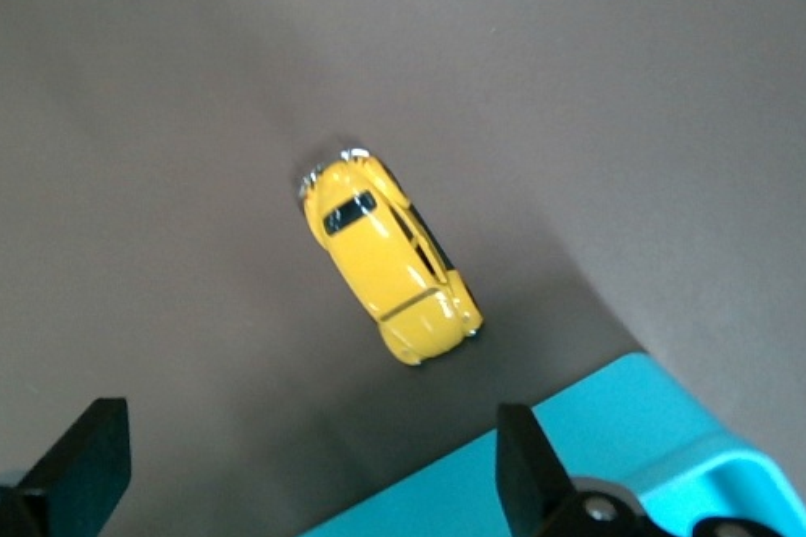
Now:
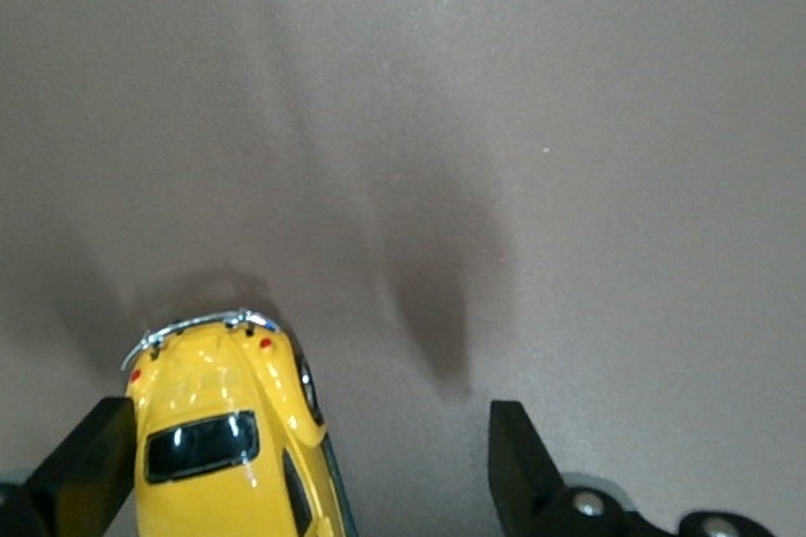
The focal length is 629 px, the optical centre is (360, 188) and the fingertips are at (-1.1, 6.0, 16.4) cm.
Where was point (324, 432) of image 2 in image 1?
[410, 201]
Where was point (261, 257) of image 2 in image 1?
[347, 122]
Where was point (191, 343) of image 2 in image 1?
[328, 172]
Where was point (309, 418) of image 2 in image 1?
[399, 194]
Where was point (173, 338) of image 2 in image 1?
[319, 176]
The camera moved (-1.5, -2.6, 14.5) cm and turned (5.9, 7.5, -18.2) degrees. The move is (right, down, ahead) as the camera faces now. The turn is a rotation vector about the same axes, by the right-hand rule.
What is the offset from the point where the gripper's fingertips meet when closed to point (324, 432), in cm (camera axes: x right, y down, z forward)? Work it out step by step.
Same point in image 1: (410, 201)
Lens distortion: small
Corrected for the turn = (410, 201) rotated by (-5.9, -7.5, 18.2) degrees = (312, 267)
Shift in y = 267 - 432 = -165 px
Pixels from centre = 267 - 188 = 79 px
Depth = (focal length * move down - pixels from centre * move ahead) / shift = (629 * (-2.6) - 79 * 14.5) / (-165) = (-1635.4 - 1145.5) / (-165) = -2780.9 / (-165) = 16.9 cm
Right of the camera = (x - centre x) * depth / focal length = (324 - 360) * 16.9 / 629 = -1.0 cm
Down from the camera = (y - centre y) * depth / focal length = (432 - 188) * 16.9 / 629 = 6.6 cm
From the fingertips = (right, down, depth) - fingertips = (-1.0, 6.6, 16.9) - (-1.1, 6.0, 16.4) = (0.1, 0.6, 0.5) cm
Would the fingertips close on that exact spot? yes
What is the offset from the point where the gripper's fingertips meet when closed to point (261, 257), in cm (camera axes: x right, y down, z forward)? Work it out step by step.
Same point in image 1: (347, 122)
Lens distortion: small
Corrected for the turn = (347, 122) rotated by (-5.9, -7.5, 18.2) degrees = (277, 172)
Shift in y = 172 - 257 = -85 px
Pixels from centre = 172 - 188 = -16 px
Depth = (focal length * move down - pixels from centre * move ahead) / shift = (629 * (-2.6) - (-16) * 14.5) / (-85) = (-1635.4 - (-232)) / (-85) = -1403.4 / (-85) = 16.5 cm
Right of the camera = (x - centre x) * depth / focal length = (261 - 360) * 16.5 / 629 = -2.6 cm
Down from the camera = (y - centre y) * depth / focal length = (257 - 188) * 16.5 / 629 = 1.8 cm
From the fingertips = (right, down, depth) - fingertips = (-2.6, 1.8, 16.5) - (-1.1, 6.0, 16.4) = (-1.5, -4.2, 0.1) cm
Would the fingertips close on that exact spot? no
